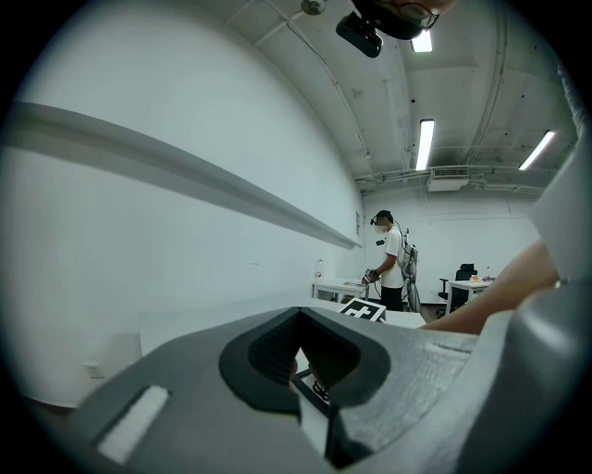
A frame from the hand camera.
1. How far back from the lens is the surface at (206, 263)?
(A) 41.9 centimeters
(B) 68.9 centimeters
(B)
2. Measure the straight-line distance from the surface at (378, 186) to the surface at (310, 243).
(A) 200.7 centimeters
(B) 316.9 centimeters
(B)
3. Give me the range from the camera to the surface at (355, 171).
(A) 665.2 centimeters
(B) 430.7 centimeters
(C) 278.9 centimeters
(C)
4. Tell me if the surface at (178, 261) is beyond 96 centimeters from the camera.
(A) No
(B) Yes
(A)
